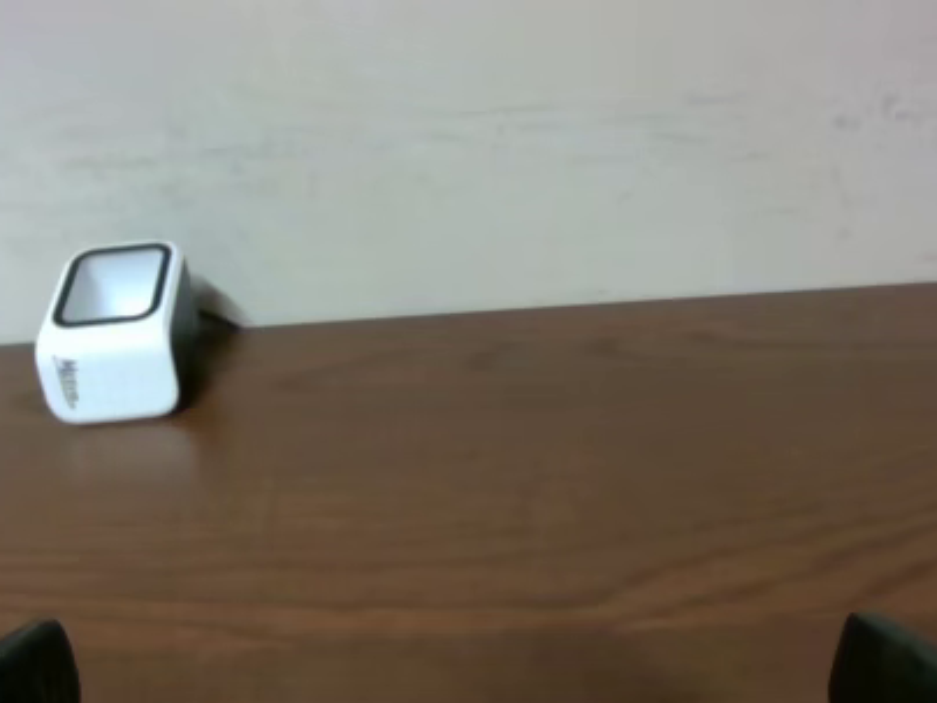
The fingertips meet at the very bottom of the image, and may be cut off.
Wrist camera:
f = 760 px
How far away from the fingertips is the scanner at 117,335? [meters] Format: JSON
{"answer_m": 0.448}
